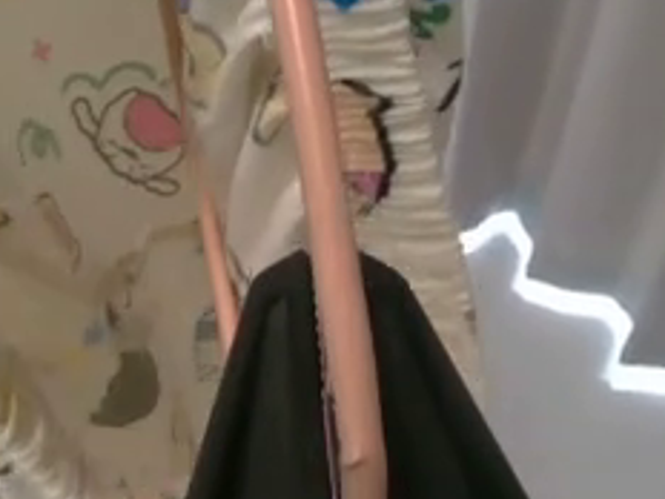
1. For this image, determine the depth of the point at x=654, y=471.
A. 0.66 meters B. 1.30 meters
B
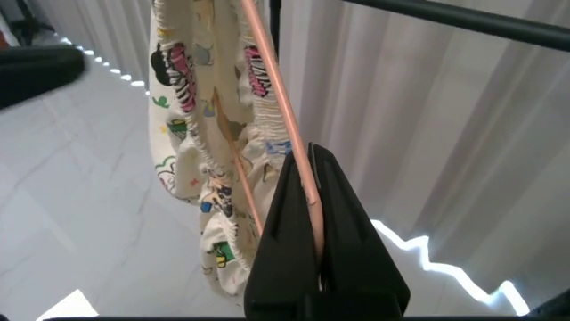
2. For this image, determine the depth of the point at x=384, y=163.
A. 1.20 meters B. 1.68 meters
A
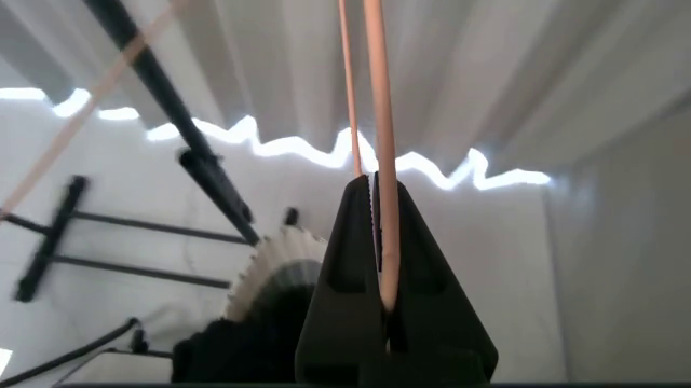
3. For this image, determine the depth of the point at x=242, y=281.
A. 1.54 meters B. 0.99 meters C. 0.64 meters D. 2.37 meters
C
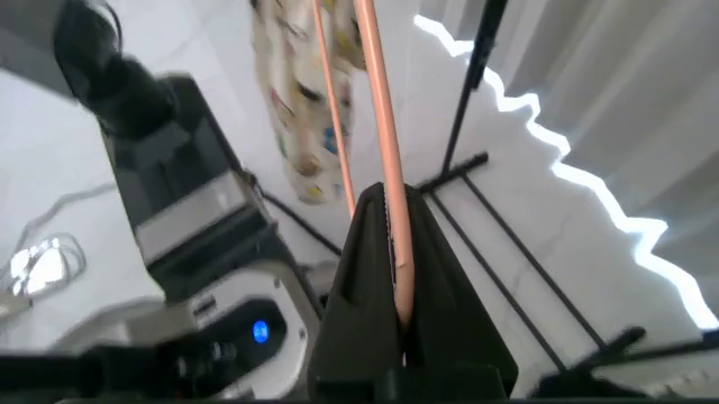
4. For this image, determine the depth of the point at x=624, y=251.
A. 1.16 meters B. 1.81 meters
A
